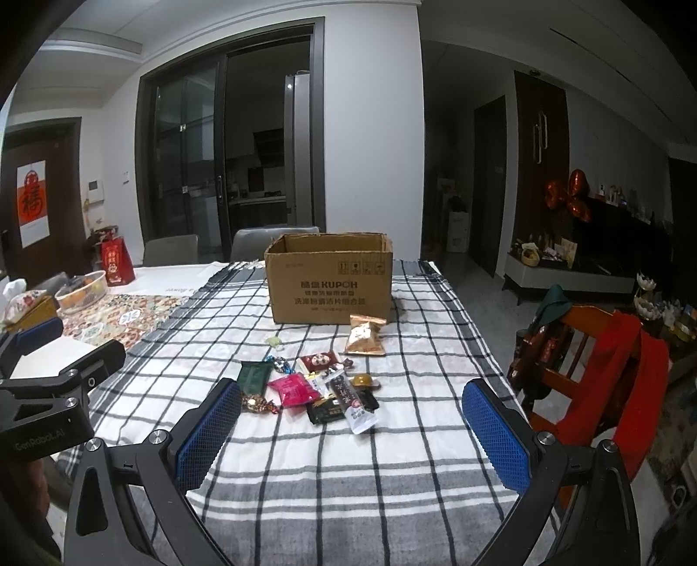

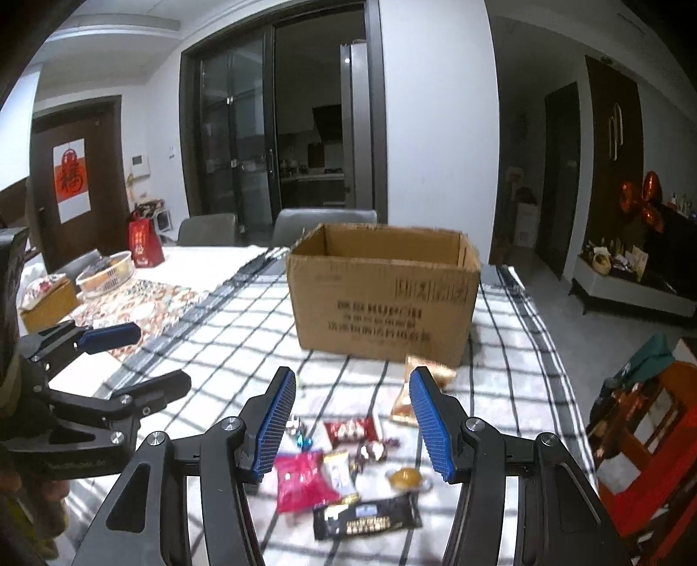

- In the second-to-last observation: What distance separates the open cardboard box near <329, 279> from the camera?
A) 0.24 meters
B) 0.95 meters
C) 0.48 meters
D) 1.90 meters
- C
